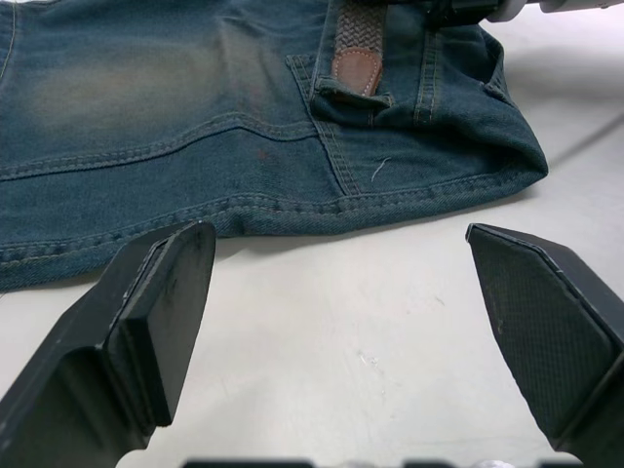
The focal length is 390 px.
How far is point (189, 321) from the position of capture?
7.9 cm

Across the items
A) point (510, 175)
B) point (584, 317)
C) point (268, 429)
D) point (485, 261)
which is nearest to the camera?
point (584, 317)

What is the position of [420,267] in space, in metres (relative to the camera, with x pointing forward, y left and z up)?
(0.194, -0.055, -0.017)

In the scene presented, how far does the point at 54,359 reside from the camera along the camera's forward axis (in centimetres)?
5.3

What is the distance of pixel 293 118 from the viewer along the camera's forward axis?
0.23 meters

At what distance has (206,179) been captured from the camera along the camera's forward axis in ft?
0.68

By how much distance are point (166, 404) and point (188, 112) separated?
206 mm

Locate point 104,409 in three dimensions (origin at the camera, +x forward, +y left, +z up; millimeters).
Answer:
(60, 33, -28)

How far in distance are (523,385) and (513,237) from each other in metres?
0.03

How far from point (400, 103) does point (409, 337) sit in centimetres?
13.1

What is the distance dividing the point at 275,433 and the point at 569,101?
0.947ft

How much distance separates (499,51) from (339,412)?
0.781 ft

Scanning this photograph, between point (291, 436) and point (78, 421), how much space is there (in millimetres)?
110

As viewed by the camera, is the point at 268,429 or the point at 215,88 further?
the point at 215,88

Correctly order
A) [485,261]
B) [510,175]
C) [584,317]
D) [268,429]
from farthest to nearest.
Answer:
[510,175] → [268,429] → [485,261] → [584,317]

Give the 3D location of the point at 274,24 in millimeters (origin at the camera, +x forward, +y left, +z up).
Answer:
(290, 29, 158)

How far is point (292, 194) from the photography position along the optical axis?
20.4cm

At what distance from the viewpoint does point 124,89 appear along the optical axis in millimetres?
251

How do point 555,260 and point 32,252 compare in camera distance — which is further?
point 32,252

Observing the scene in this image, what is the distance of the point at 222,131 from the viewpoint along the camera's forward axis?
0.742 ft

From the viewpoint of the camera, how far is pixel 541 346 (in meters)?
0.07

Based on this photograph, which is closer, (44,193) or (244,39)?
(44,193)

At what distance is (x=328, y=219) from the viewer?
198mm
